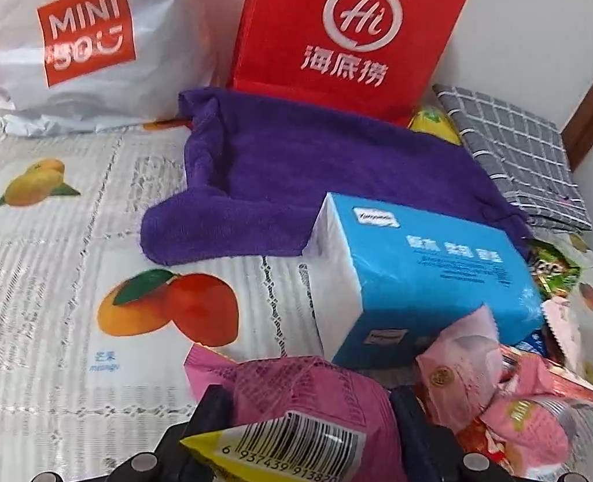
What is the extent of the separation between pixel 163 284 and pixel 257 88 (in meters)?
0.26

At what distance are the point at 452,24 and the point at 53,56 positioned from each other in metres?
0.41

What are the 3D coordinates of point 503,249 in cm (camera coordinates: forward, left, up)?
(22.7, -14.9, -0.1)

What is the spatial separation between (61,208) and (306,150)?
0.24 metres

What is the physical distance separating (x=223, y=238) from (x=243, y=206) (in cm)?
2.4

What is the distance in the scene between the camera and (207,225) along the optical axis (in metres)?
0.21

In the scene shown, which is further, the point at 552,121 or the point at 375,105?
the point at 552,121

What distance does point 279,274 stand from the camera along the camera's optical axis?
9.13 inches

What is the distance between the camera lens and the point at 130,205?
244mm

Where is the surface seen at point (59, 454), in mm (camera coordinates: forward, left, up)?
(115, 112, -91)

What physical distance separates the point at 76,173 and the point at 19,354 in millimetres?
169

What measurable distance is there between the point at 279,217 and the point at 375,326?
0.10 m

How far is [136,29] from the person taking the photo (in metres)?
0.25

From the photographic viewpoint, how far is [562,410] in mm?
128

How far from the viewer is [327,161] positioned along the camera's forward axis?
357 mm

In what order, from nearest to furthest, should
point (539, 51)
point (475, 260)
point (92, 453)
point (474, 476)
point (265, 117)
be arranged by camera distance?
point (474, 476) → point (92, 453) → point (475, 260) → point (265, 117) → point (539, 51)

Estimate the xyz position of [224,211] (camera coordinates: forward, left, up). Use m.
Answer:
(0.214, 0.043, 0.019)

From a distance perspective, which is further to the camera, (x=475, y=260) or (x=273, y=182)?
(x=273, y=182)

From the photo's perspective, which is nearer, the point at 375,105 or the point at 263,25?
the point at 263,25

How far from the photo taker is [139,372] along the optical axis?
158 mm

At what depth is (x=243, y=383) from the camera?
0.348ft

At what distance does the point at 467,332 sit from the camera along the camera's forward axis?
0.17 meters

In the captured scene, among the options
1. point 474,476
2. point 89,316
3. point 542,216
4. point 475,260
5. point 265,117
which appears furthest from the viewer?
point 542,216
